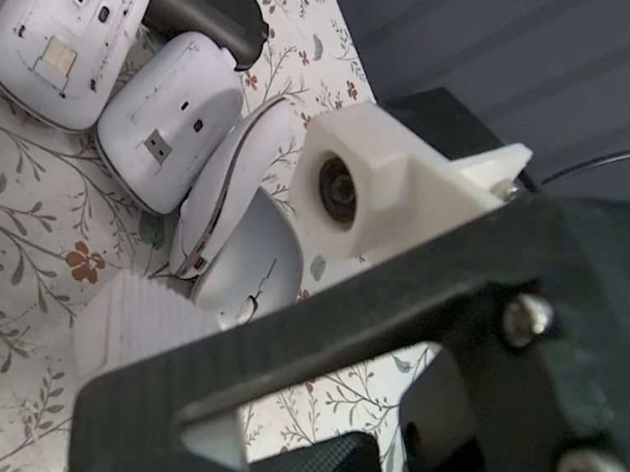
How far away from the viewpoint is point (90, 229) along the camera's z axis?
0.235 m

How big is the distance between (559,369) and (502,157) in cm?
9.4

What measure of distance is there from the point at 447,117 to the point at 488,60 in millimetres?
450

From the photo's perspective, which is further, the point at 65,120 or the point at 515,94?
the point at 515,94

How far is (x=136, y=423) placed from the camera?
6.2 cm

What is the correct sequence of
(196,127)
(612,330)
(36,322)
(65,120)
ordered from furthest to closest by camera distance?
(196,127)
(65,120)
(36,322)
(612,330)

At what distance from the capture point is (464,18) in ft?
1.892

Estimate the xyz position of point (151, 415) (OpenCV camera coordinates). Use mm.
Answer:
(-19, 20, 63)

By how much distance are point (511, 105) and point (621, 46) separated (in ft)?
0.272

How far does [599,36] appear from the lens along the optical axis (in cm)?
54.5

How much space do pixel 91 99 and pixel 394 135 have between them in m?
0.142

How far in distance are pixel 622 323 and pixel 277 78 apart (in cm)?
35.7

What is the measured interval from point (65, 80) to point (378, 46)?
43.8 centimetres

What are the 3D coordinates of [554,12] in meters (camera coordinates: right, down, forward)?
(0.186, -0.171, 0.552)

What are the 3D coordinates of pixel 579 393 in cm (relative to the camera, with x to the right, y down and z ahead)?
(2.8, 1.7, 7.1)

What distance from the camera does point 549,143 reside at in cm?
57.9

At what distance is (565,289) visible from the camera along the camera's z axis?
0.080 metres

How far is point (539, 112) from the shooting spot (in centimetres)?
57.5

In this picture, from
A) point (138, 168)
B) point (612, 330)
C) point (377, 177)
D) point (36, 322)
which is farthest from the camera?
point (138, 168)

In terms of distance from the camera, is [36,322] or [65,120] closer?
[36,322]

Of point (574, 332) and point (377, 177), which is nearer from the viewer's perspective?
point (574, 332)

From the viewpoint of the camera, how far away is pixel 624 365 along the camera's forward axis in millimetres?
72

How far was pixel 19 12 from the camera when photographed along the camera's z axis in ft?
0.682
